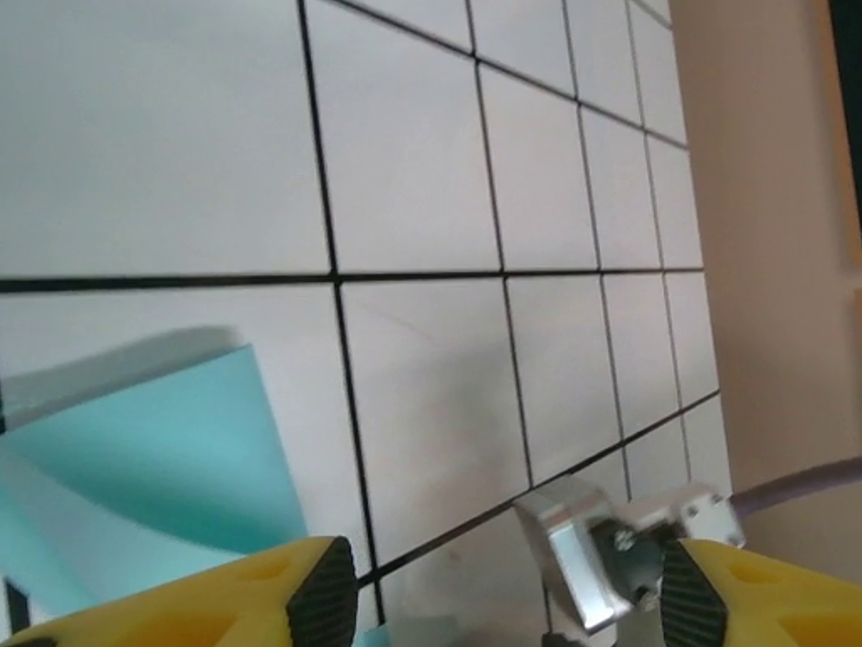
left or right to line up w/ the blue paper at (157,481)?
left
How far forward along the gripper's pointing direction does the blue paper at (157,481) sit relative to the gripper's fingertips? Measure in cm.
approximately 6.3 cm
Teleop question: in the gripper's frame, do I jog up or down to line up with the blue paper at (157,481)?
down
